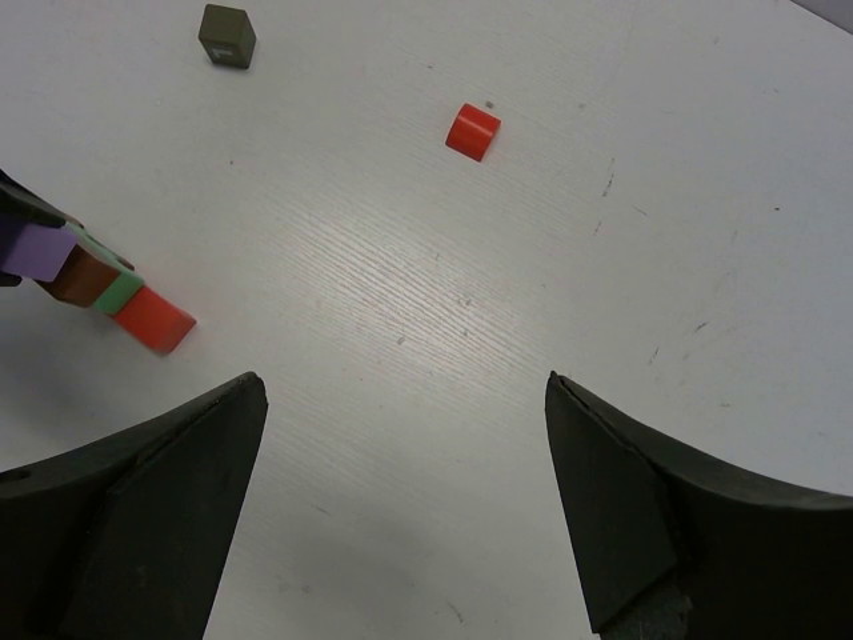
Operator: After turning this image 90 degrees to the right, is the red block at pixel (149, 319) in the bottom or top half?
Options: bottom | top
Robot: top
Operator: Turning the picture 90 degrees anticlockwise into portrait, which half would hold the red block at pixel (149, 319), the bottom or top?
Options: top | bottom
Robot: bottom
